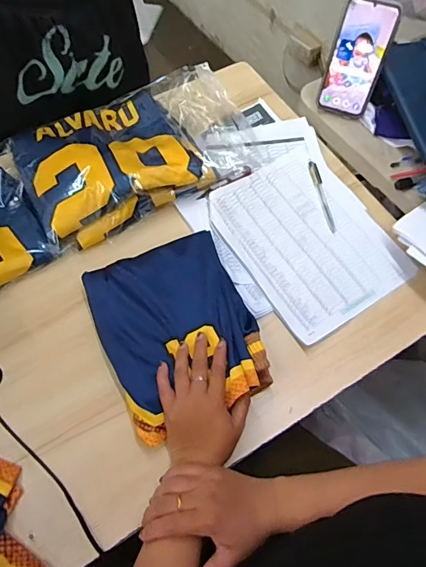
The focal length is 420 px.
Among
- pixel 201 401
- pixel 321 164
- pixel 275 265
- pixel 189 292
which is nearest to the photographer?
pixel 201 401

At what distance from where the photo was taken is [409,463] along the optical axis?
1.381 ft

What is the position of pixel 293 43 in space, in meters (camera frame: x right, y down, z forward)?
(0.290, -0.861, 1.519)

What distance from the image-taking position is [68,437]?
530 mm

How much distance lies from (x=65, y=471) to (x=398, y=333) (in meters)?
0.473

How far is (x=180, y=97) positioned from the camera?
0.706 m

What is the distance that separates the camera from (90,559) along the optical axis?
18.55 inches

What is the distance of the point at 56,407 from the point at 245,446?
0.246m

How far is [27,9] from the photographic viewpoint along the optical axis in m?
0.593

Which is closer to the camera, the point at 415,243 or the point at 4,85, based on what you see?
the point at 415,243

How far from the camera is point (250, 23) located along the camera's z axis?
1742 millimetres

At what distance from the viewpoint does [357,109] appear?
2.292 feet

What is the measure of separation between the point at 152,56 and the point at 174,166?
1673mm

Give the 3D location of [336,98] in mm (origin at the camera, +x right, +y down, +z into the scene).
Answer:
(204, -305, 700)

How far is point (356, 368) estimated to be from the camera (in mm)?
569

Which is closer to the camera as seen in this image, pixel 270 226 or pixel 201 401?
pixel 201 401

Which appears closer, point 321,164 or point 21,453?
point 21,453

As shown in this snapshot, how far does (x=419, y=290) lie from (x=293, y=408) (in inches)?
10.17

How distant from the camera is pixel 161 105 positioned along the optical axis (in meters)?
0.720

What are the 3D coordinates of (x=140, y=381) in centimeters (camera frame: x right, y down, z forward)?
(-8.8, 11.9, 51.1)

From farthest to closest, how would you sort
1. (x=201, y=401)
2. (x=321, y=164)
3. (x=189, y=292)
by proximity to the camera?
1. (x=321, y=164)
2. (x=189, y=292)
3. (x=201, y=401)

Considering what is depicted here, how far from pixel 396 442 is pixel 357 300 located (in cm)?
40.4

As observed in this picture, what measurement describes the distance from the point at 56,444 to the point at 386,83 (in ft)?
2.336
